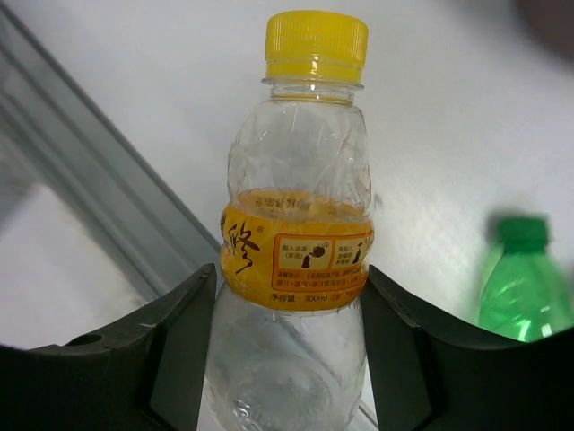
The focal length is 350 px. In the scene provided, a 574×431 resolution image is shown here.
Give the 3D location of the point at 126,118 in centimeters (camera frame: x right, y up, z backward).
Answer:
(-14.1, 8.4, -29.9)

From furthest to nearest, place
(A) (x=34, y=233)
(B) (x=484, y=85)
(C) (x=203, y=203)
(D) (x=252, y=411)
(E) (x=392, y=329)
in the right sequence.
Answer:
(A) (x=34, y=233) → (C) (x=203, y=203) → (B) (x=484, y=85) → (D) (x=252, y=411) → (E) (x=392, y=329)

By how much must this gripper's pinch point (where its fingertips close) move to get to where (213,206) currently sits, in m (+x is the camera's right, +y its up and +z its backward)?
(-0.062, 0.032, -0.138)

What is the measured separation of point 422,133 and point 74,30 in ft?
1.01

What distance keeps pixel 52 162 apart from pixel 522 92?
1.263ft

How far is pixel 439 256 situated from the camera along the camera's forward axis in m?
0.25

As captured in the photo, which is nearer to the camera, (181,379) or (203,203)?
(181,379)

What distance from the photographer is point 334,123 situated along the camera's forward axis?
4.37 inches

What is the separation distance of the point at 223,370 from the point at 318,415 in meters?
0.04

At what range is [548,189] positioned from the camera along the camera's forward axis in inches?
9.41

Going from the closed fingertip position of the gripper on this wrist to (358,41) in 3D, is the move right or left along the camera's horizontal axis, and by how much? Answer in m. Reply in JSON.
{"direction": "right", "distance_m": 0.022}

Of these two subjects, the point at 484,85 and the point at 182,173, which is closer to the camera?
the point at 484,85

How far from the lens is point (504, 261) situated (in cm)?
23.0

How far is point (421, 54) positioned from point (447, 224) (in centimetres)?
12.4

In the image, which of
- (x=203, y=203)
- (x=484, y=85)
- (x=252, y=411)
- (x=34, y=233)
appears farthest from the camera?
(x=34, y=233)

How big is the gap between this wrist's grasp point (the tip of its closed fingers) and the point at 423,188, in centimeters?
15.1

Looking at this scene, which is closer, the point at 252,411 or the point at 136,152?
the point at 252,411

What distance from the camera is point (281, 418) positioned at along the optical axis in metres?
0.12

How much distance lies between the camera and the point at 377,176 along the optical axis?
0.26 metres

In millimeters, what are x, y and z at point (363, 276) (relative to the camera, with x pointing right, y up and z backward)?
(24, -20, -119)

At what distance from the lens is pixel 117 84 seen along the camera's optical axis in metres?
0.30

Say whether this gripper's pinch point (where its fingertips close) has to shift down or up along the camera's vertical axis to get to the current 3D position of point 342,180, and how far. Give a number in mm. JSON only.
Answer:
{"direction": "up", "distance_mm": 35}

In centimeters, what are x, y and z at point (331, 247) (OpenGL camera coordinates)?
(1.2, -0.9, -10.5)

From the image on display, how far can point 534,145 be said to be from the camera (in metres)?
0.24

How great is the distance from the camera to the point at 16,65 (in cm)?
32.0

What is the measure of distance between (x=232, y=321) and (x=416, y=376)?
6.3cm

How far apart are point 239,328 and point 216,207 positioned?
178 mm
